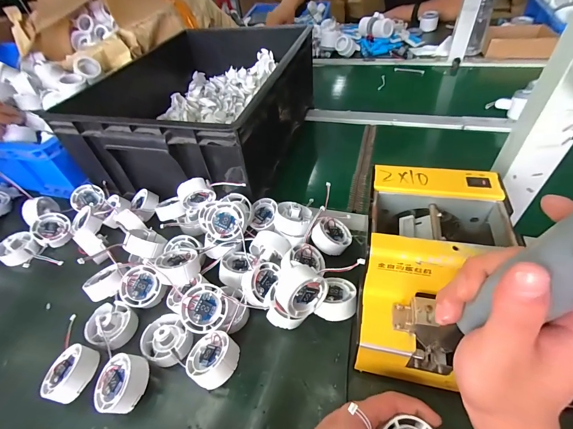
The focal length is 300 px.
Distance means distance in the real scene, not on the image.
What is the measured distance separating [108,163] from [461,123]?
2.356 feet

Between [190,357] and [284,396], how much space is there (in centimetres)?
11.1

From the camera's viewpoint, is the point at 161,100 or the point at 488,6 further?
the point at 488,6

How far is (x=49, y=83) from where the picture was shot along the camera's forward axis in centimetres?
54.4

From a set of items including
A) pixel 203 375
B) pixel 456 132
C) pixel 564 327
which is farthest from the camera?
pixel 456 132

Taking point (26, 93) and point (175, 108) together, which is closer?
point (26, 93)

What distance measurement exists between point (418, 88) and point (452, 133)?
0.602 ft

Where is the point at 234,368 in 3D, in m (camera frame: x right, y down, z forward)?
(-0.055, 0.163, 0.313)

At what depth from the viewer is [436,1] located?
110.6cm

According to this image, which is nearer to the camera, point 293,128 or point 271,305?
point 271,305

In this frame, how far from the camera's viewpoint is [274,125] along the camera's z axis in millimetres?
536

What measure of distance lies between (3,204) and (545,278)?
79.3 cm

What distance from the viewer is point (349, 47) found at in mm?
946

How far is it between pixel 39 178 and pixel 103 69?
0.263m

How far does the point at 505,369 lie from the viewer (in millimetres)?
149

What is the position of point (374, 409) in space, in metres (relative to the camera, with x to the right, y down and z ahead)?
(0.073, 0.162, 0.245)

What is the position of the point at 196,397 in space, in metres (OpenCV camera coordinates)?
(-0.098, 0.200, 0.322)

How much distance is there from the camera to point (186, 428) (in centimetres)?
30.1

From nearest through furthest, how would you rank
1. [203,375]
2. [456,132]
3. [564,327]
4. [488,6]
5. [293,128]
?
[564,327] < [203,375] < [293,128] < [488,6] < [456,132]

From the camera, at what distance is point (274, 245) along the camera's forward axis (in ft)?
1.349

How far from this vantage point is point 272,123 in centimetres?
52.1

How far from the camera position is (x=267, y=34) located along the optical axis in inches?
28.10

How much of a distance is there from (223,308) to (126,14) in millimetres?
710
